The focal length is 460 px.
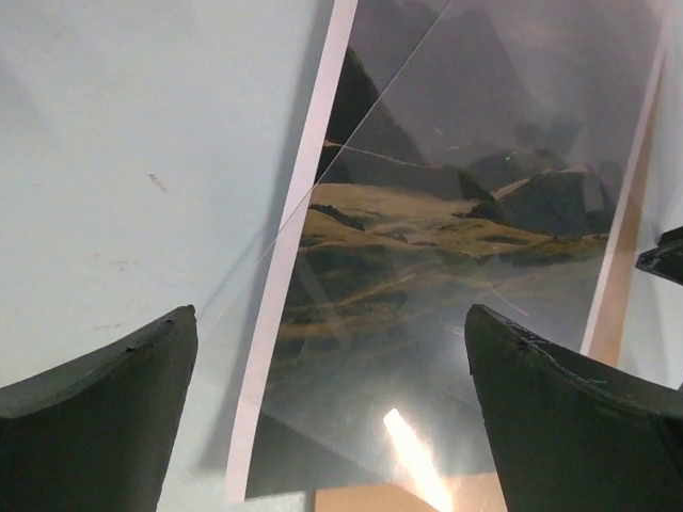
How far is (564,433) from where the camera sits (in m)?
0.086

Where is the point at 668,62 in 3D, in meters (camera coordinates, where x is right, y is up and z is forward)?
(0.280, 0.166, 0.394)

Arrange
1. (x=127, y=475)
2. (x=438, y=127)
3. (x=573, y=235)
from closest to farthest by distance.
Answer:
(x=127, y=475) < (x=438, y=127) < (x=573, y=235)

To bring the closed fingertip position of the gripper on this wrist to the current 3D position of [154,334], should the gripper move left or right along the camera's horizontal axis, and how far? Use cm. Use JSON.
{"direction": "left", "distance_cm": 4.3}

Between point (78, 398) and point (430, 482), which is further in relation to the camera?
point (430, 482)

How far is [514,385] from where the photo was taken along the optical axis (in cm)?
10.9

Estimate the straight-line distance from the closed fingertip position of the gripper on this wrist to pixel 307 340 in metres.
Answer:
0.104

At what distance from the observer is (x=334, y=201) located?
0.807ft

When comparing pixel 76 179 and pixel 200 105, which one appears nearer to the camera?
pixel 76 179

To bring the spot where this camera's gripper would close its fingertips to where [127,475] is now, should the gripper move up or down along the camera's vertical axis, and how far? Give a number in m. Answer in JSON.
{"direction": "down", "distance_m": 0.028}

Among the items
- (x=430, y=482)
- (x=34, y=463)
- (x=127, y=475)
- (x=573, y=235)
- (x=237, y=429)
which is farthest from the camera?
(x=573, y=235)

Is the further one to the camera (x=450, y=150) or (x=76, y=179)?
(x=450, y=150)

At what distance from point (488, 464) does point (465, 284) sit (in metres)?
0.146

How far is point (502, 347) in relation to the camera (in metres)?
0.117

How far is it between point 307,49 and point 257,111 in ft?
0.137

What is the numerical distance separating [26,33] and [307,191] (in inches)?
5.22

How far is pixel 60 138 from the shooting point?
0.181 meters

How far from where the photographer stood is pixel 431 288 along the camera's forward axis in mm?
288

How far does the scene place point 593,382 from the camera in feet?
0.275

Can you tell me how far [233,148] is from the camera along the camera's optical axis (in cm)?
21.6

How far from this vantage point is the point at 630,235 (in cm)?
39.8

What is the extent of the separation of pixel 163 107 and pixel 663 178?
426 millimetres

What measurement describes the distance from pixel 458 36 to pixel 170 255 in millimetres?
207

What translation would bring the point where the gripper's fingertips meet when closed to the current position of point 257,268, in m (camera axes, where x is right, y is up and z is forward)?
(-0.038, 0.013, 0.081)

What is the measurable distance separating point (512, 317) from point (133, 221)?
25.9 cm

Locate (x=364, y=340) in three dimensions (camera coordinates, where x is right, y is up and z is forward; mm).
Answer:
(13, -49, 268)

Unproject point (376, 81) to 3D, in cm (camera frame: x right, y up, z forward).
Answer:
(1.9, 9.4, 24.8)
